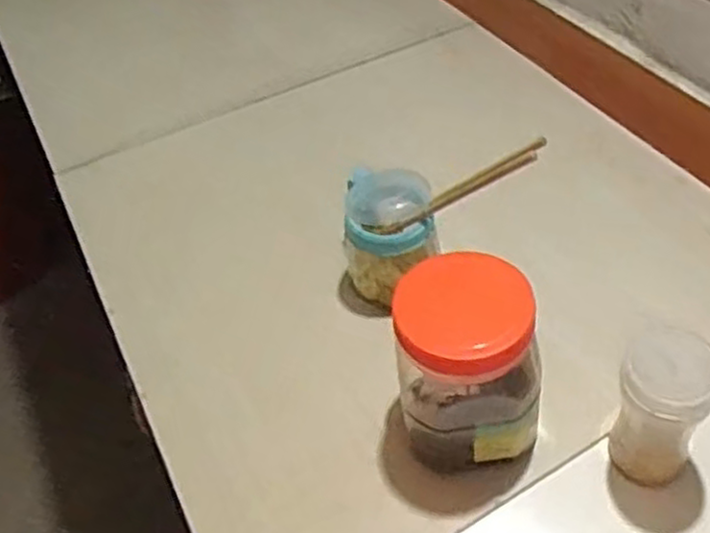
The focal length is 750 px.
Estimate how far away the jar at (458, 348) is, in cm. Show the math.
Endpoints: (466, 251), (466, 469)
Real span ≈ 15.9 cm
Apparent span = 469 − 251 = 218 px
Distance = focal length × real span / apparent span = 750 × 15.9 / 218 = 54.7 cm
